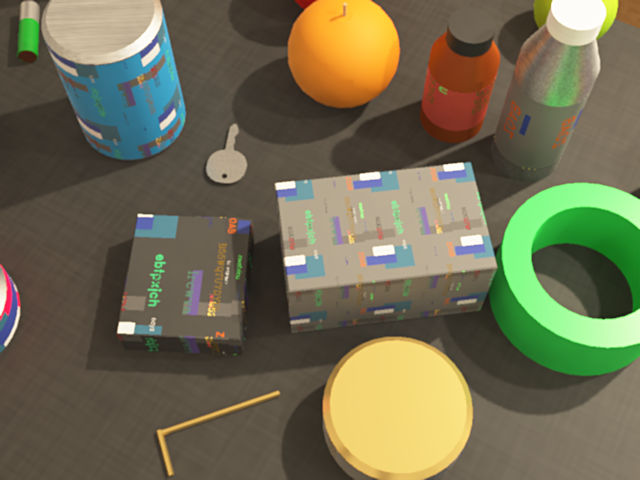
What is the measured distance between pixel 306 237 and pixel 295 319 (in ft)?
0.178

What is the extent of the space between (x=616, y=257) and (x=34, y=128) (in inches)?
16.31

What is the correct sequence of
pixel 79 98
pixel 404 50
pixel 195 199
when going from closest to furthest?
pixel 79 98 → pixel 195 199 → pixel 404 50

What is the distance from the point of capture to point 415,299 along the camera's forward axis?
20.22 inches

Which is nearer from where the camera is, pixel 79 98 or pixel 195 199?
pixel 79 98

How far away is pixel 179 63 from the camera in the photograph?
0.640m

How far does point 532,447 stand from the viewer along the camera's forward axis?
0.501m

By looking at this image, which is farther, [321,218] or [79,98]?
[79,98]

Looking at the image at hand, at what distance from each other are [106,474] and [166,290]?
11.3 centimetres

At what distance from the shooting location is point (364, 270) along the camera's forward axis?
48.7cm

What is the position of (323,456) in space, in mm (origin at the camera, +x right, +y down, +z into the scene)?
(2, 127, 499)

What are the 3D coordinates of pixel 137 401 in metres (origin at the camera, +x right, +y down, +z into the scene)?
(-0.111, 0.098, 0.515)

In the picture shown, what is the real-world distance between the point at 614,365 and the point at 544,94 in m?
0.169

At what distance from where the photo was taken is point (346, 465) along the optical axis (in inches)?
18.70

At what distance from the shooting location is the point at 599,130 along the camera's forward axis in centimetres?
61.0

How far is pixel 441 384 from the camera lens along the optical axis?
483mm

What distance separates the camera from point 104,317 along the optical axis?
21.31 inches
